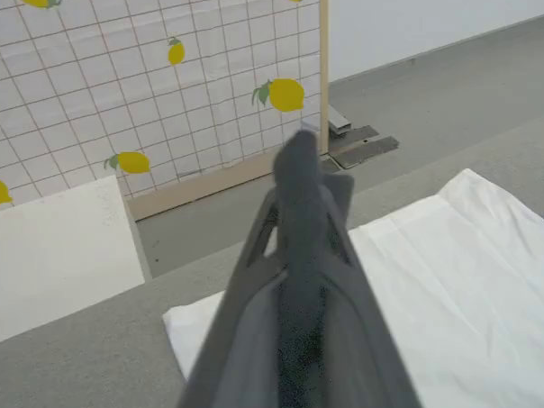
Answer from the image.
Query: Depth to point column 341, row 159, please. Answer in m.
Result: ~1.046 meters
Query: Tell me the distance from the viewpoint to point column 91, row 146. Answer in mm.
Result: ~817 millimeters
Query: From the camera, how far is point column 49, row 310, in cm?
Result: ~67.8 centimeters
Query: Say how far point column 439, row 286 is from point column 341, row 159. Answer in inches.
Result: ~26.8 inches
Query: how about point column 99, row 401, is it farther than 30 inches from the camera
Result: no
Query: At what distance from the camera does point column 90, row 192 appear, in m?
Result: ~0.847 meters
